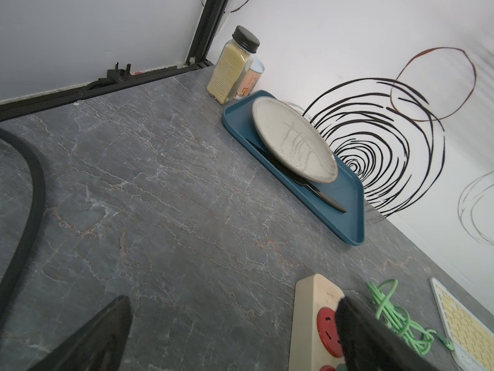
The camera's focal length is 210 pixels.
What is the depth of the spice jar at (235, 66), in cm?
32.9
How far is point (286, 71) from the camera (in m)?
0.470
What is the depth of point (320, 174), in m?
0.384
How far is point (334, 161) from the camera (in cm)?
43.4
